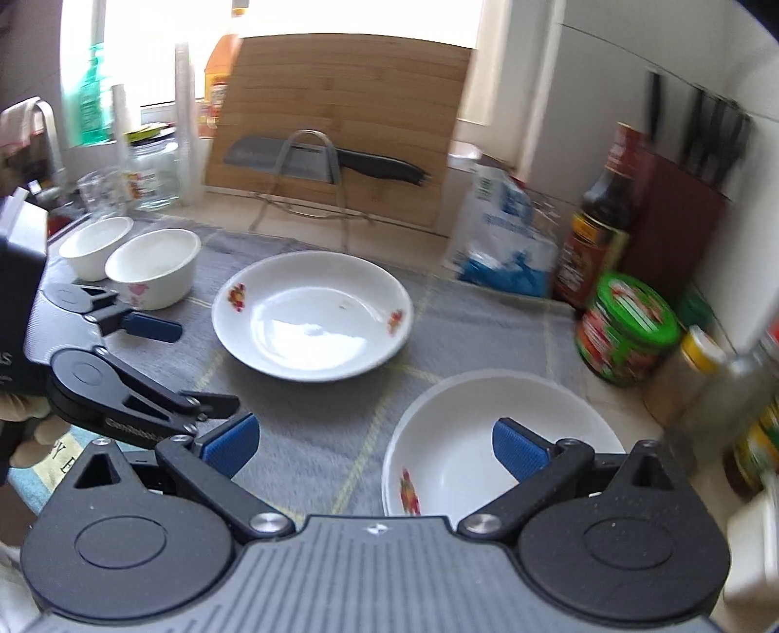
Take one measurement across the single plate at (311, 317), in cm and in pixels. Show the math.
True size ≈ 18.1 cm
Opposite edges: (211, 316), (413, 316)
Size in the image = 413 - 211 = 202 px
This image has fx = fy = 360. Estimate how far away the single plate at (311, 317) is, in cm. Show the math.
Distance from the camera = focal length * true size / size in the image = 360 * 18.1 / 202 = 32.3 cm
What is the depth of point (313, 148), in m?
0.42
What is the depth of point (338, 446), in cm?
25.7
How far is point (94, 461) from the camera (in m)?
0.07
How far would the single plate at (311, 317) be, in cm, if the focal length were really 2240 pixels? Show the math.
Distance from the camera = focal length * true size / size in the image = 2240 * 18.1 / 202 = 200.7 cm
